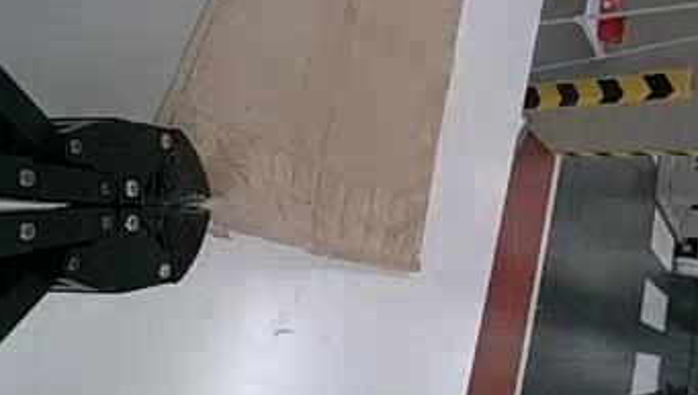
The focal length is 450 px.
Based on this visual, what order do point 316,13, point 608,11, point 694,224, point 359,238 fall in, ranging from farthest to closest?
point 694,224, point 608,11, point 359,238, point 316,13

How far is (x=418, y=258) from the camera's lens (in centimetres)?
44.8

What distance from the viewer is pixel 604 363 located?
4.35 metres

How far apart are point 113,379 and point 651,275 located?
7.16 metres

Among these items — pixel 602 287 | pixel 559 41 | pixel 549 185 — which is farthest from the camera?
pixel 602 287

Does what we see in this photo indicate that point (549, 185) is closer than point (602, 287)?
Yes

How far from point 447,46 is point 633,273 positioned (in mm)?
5718

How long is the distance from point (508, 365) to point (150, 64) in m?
2.79

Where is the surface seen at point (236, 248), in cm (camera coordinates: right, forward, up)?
(-7.7, 30.5, -3.5)

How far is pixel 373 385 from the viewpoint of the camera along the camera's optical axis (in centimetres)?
41.6

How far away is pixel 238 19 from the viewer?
0.968 feet

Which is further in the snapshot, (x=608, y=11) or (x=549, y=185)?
(x=549, y=185)

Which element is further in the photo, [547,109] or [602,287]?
[602,287]

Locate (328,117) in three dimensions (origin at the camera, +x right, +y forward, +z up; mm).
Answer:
(-16, 354, 63)

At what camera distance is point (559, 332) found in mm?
3242

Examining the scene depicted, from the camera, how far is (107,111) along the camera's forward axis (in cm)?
24.7

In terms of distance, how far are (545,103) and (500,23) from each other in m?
1.88

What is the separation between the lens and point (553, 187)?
2953 mm

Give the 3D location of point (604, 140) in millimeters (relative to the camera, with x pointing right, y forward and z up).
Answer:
(1439, 2457, 322)

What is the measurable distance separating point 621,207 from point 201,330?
5.05m

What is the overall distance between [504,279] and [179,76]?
8.119 ft

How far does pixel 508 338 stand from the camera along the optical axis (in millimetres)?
2580

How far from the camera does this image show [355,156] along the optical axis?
378 millimetres
